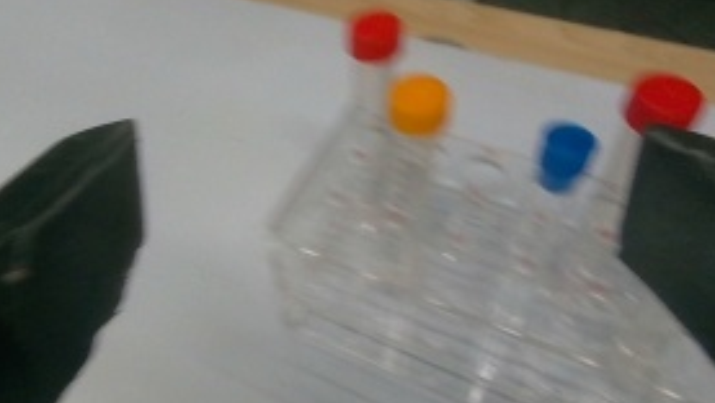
Which side of the orange cap at (422, 94) is the blue cap at (569, 143) not on, left or right?
Answer: left
If someone pokes the left side of the blue cap at (569, 143) from the camera's perspective, does it slide farther or closer with respect to the orange cap at (422, 94)?
Answer: farther
